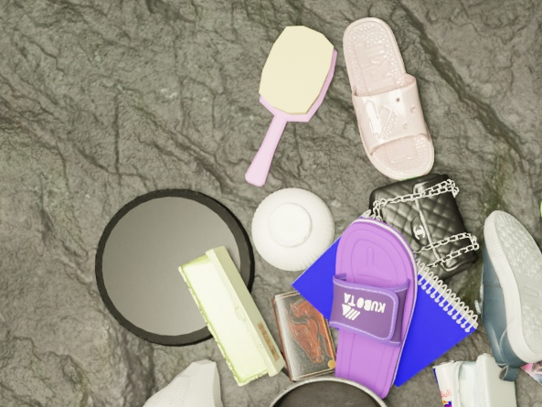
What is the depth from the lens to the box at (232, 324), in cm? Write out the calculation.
Opposite edges: (208, 250), (273, 376)
Actual size parallel to the image plane ≈ 19.2 cm
Size in pixels = √((273 - 208)² + (376 - 250)²) = 142 px
Focal length ≈ 840 px
Distance = focal length · actual size / size in pixels = 840 · 19.2 / 142 = 113.6 cm
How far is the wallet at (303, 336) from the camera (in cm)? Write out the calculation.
Opposite edges: (294, 290), (315, 377)
Actual size parallel to the image plane ≈ 12.5 cm
Size in pixels = √((315 - 294)² + (377 - 290)²) = 89 px
Distance = focal length · actual size / size in pixels = 840 · 12.5 / 89 = 118.0 cm
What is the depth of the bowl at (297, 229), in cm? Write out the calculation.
Opposite edges: (250, 229), (334, 229)
Actual size parallel to the image plane ≈ 11.7 cm
Size in pixels = 334 - 250 = 84 px
Distance = focal length · actual size / size in pixels = 840 · 11.7 / 84 = 117.0 cm
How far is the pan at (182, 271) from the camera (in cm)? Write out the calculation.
Opposite edges: (115, 213), (281, 369)
Actual size parallel to the image plane ≈ 32.2 cm
Size in pixels = √((281 - 115)² + (369 - 213)²) = 228 px
Distance = focal length · actual size / size in pixels = 840 · 32.2 / 228 = 118.6 cm
